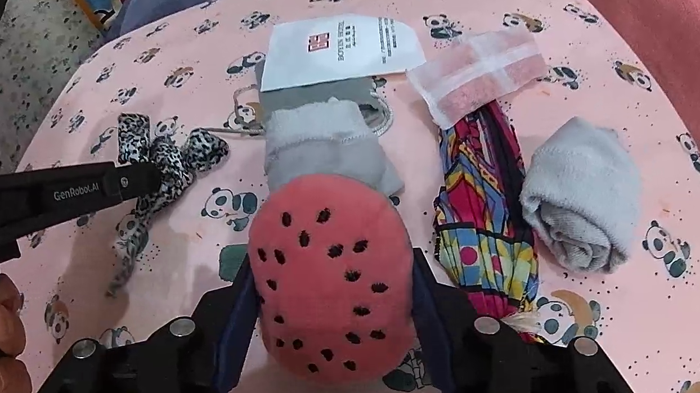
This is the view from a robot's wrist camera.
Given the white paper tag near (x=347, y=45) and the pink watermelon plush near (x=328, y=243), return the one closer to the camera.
the pink watermelon plush
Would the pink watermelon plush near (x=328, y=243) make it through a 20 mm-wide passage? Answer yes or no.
no
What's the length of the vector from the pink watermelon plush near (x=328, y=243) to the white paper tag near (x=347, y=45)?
16.4 cm
